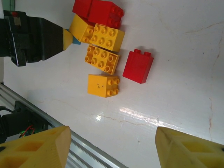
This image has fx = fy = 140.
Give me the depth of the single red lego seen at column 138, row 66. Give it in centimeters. Estimated at 18.8 centimeters.
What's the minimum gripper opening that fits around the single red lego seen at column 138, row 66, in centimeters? I'd say 3.4 centimeters.
